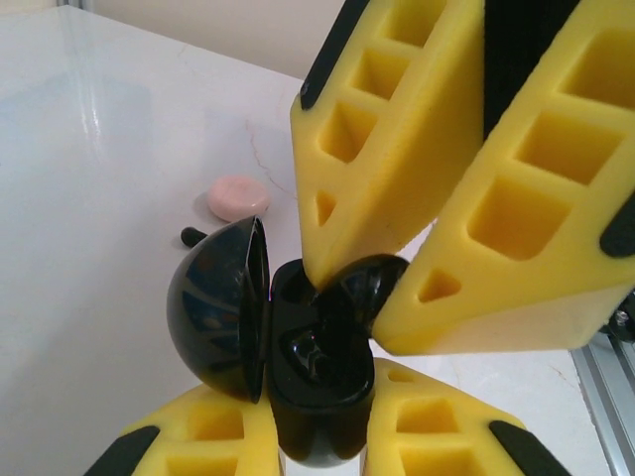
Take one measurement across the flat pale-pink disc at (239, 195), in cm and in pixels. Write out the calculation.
Actual size ≈ 5.0 cm
Edges: (206, 204), (267, 189)
Size in pixels = √((267 - 206)² + (204 - 189)²) = 63 px
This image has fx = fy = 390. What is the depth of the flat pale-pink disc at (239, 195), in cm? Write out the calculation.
Distance = focal length × actual size / size in pixels = 390 × 5.0 / 63 = 31.0 cm
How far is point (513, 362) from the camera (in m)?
0.271
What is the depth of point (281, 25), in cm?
61.3
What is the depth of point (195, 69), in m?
0.532
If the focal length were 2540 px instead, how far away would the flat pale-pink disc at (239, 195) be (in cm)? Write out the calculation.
Distance = focal length × actual size / size in pixels = 2540 × 5.0 / 63 = 201.6 cm
